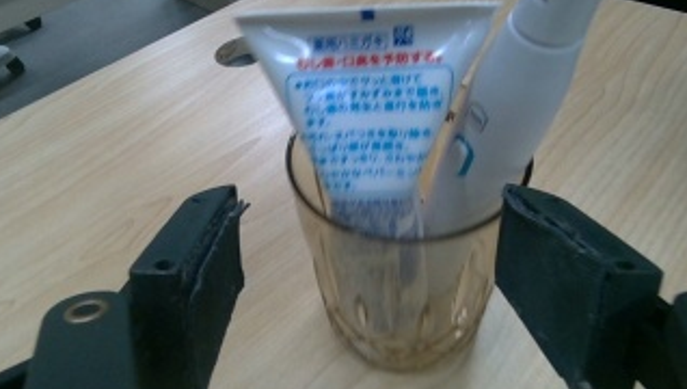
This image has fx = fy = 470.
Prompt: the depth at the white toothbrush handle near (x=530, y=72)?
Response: 116 mm

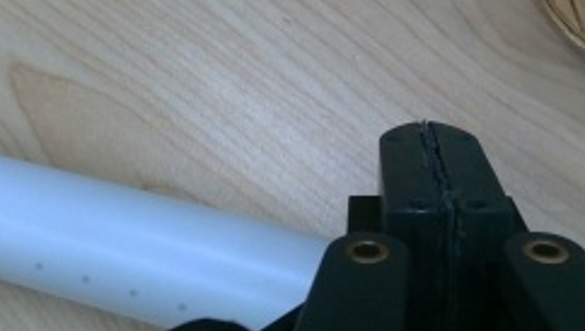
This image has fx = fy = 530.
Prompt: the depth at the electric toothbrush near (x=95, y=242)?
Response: 117 mm

